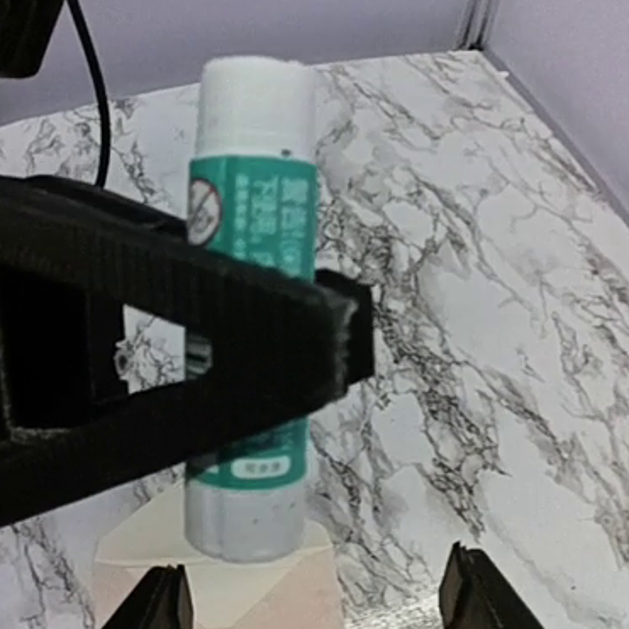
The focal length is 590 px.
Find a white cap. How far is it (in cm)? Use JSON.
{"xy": [255, 109], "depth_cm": 7.8}
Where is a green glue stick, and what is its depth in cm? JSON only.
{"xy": [251, 211], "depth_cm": 7.8}
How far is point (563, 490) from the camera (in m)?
0.40
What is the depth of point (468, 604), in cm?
7.8
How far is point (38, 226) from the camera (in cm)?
7.4
